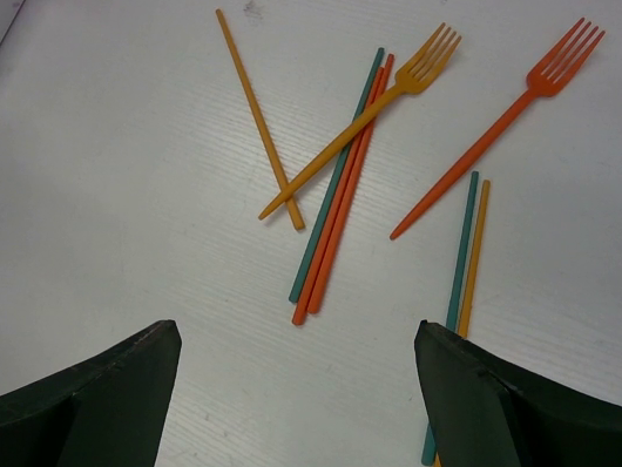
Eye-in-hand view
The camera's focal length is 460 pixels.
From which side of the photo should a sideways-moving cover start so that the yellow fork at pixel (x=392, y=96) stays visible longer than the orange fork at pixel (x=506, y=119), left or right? Right
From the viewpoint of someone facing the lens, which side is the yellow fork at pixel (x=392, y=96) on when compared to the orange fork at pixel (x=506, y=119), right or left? Right
